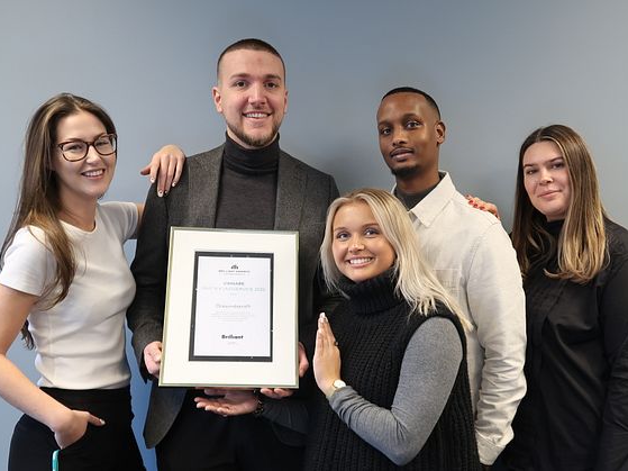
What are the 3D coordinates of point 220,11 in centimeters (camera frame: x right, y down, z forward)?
(-34, -81, 210)

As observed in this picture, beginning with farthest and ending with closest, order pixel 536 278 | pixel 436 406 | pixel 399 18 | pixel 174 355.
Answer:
1. pixel 399 18
2. pixel 536 278
3. pixel 174 355
4. pixel 436 406

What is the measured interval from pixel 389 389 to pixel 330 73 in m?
1.24

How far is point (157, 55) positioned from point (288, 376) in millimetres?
1287

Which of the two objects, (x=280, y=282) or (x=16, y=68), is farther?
(x=16, y=68)

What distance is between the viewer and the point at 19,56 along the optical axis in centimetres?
210

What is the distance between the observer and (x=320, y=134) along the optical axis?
2107mm

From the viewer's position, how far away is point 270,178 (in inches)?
69.8

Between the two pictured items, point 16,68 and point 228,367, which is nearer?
point 228,367

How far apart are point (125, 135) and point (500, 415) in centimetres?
157

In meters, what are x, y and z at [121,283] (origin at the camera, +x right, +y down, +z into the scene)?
(-0.52, 0.13, 1.59)

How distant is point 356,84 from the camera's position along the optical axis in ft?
6.83

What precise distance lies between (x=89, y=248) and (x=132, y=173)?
638 mm

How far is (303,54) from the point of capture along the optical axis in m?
2.09

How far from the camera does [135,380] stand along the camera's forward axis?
207 centimetres

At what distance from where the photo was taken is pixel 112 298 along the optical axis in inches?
61.0

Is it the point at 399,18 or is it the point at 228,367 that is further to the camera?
the point at 399,18

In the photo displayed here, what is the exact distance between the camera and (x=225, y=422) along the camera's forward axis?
1.60 metres

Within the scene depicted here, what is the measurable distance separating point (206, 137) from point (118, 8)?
0.55 metres

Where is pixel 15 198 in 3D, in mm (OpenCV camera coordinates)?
(-1070, -133, 2111)

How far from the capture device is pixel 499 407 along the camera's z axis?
5.01 ft

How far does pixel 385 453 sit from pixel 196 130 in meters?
1.36

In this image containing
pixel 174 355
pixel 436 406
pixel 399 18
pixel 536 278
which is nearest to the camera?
pixel 436 406
